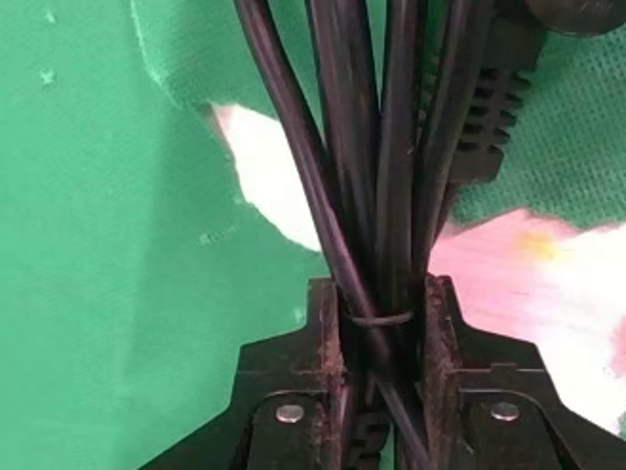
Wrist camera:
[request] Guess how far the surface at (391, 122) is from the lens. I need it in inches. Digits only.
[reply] 5.5
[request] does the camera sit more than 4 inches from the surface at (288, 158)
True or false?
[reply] true
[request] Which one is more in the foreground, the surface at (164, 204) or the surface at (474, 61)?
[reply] surface at (474, 61)
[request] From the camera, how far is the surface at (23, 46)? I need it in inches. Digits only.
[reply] 8.2
